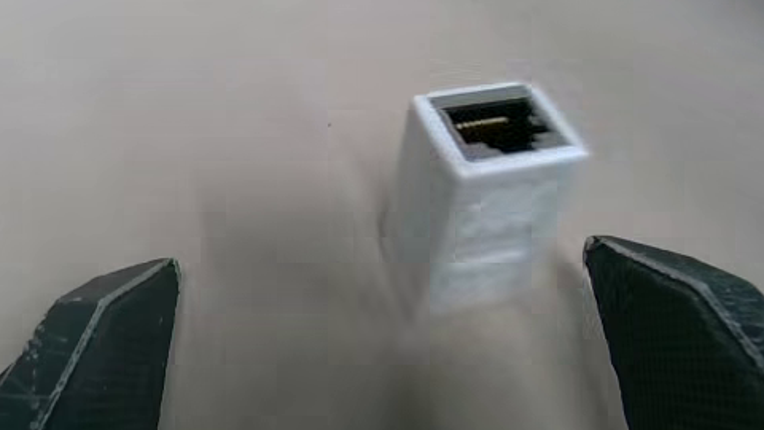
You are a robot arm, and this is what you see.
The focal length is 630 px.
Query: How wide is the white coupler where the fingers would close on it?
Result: 26 millimetres
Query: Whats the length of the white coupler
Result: 39 millimetres
